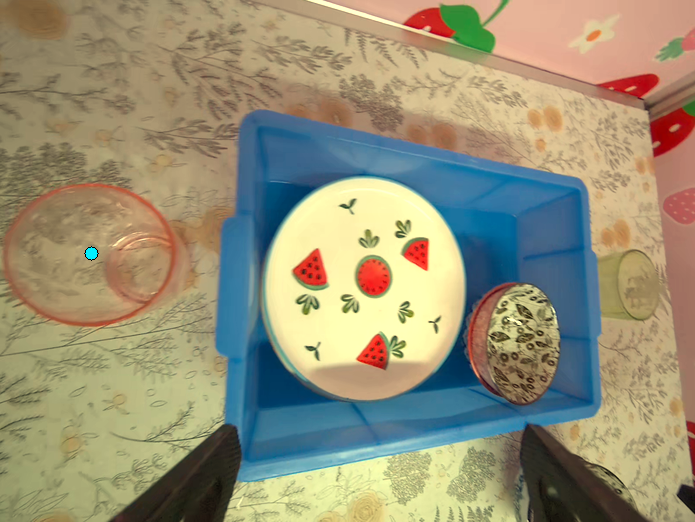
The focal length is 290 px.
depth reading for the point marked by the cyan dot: 24.7 cm
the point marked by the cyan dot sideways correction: 24.4 cm to the left
